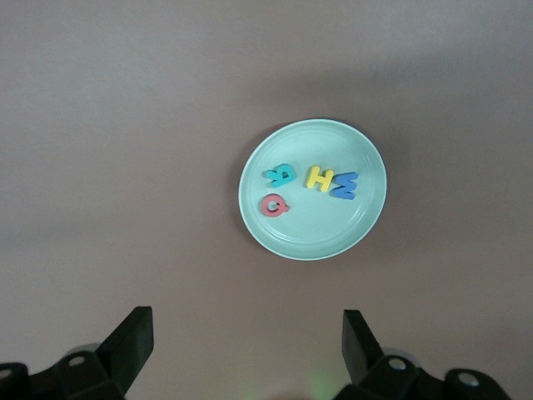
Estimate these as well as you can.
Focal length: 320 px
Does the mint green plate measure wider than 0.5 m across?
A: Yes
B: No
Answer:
B
